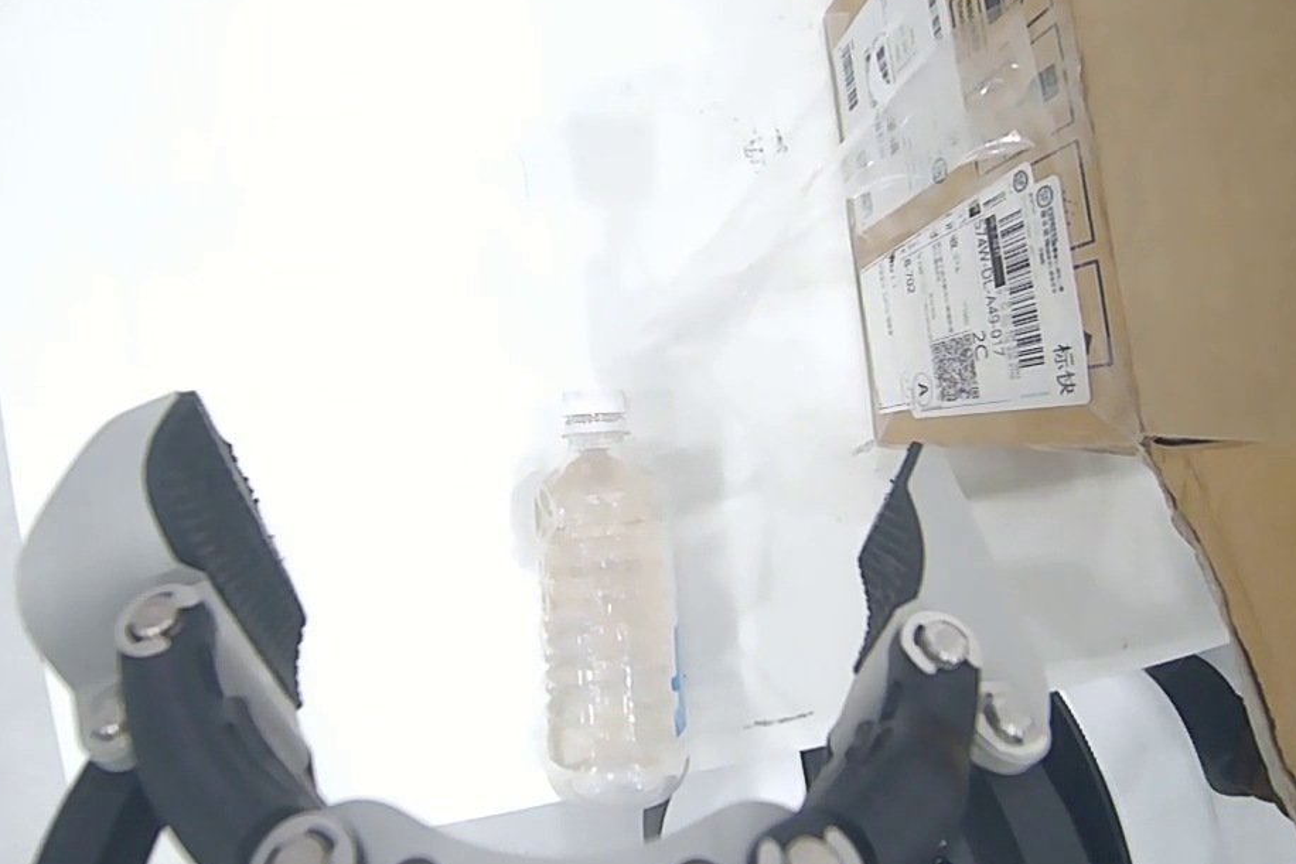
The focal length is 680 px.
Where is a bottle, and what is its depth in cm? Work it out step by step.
Location: (617, 744)
Edge pixels: (600, 390), (619, 804)
Size in the image = √((619 - 600)² + (804 - 390)²) = 414 px
Physical size ≈ 17.2 cm
Distance = focal length · physical size / size in the image = 680 · 17.2 / 414 = 28.3 cm
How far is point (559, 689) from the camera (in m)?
0.29
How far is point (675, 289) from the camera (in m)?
0.35
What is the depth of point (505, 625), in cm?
34.2
